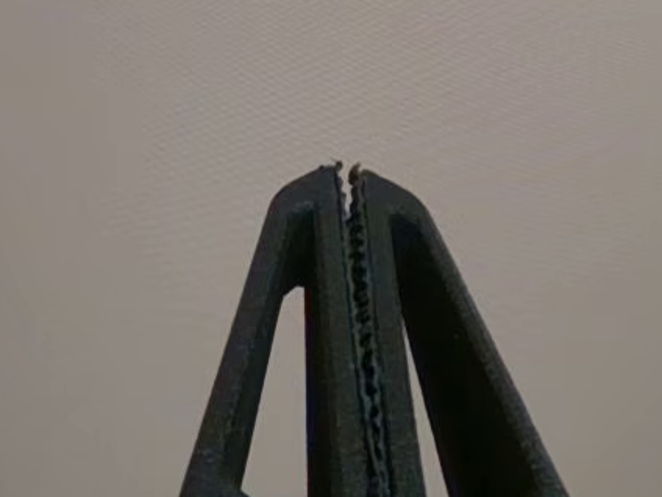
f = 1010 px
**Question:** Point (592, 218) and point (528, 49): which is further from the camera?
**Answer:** point (592, 218)

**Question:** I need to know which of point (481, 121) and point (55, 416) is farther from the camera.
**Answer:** point (55, 416)

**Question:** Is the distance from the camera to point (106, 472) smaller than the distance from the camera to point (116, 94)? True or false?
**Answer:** false

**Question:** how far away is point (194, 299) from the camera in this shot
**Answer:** 49.4 cm

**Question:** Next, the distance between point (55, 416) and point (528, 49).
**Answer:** 31.2 cm

